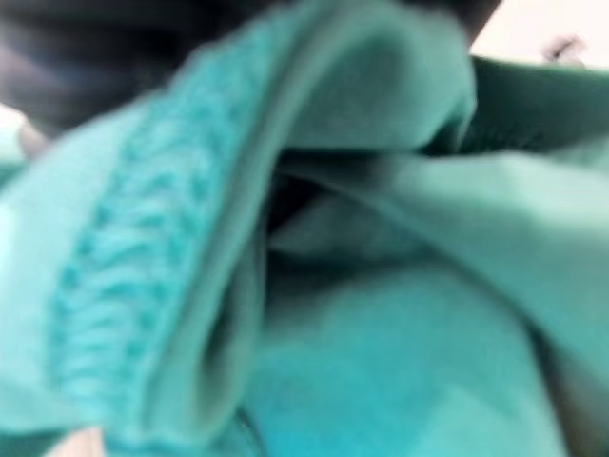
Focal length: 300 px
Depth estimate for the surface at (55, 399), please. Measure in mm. About 59 mm.
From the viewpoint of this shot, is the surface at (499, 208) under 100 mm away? Yes.
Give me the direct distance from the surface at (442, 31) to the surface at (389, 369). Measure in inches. About 2.7 in.
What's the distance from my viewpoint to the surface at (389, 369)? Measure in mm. About 61 mm.
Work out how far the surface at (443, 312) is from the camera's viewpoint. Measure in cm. About 6.1 cm.
